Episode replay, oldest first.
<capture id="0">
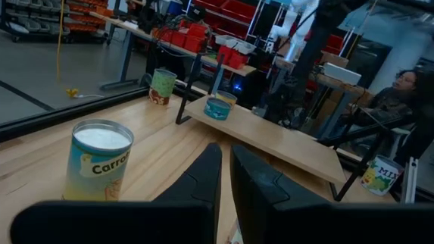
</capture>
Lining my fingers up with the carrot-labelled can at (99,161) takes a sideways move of 12.4 centimetres to the left.
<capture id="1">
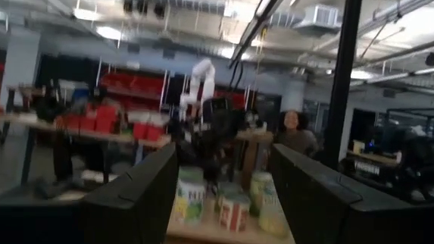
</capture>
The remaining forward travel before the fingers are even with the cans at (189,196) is 31.8 centimetres.
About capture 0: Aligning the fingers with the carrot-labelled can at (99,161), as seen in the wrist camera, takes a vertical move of 8.1 centimetres down.
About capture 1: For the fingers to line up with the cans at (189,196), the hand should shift 4.6 centimetres to the left.
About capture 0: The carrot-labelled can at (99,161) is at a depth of 26.1 centimetres.
